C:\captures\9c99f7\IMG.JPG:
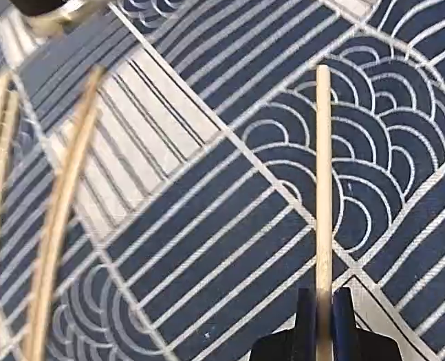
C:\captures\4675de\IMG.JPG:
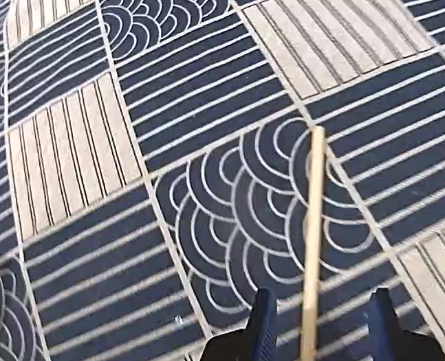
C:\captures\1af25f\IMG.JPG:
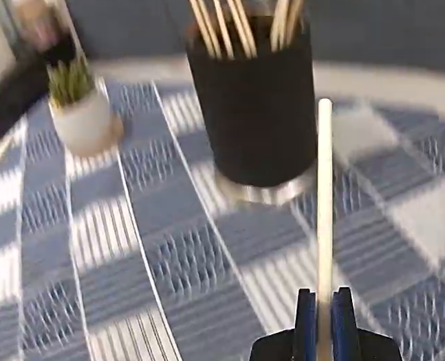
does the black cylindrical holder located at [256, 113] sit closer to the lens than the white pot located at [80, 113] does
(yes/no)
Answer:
Yes.
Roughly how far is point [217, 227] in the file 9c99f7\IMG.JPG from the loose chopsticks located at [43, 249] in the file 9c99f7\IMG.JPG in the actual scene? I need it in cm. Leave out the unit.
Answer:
9.0
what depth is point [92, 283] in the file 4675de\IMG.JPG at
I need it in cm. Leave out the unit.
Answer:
17.2
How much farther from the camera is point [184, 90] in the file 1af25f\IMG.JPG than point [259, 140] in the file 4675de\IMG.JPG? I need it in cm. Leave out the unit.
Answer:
41.2
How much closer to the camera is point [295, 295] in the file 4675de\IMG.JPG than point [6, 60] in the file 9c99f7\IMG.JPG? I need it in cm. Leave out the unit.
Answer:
11.0
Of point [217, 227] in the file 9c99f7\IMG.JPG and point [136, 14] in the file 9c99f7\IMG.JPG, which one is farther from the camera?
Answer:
point [136, 14] in the file 9c99f7\IMG.JPG
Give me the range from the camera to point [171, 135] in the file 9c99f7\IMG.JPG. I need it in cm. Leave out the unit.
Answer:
18.2
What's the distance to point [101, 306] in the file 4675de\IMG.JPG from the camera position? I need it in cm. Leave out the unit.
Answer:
16.7
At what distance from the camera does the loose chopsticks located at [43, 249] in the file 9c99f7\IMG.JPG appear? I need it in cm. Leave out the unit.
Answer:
18.8
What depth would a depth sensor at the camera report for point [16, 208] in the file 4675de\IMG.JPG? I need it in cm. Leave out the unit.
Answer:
20.1
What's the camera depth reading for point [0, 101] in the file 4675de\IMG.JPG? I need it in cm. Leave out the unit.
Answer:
24.1
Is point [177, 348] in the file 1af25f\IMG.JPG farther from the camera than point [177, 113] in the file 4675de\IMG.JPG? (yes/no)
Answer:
Yes.
